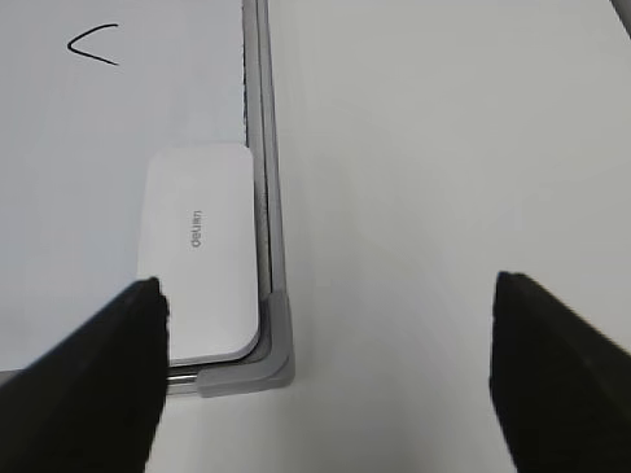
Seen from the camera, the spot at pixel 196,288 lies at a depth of 32.7cm.
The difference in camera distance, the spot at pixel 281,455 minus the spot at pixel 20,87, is -12.0cm.
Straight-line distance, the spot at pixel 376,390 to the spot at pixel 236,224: 11.3cm.
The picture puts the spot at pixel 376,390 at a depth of 32.7cm.
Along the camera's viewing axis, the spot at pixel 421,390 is 32.6cm out.
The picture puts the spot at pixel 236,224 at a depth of 34.6cm.
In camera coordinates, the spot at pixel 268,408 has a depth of 32.4cm.
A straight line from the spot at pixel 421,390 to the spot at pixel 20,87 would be 32.8cm long.
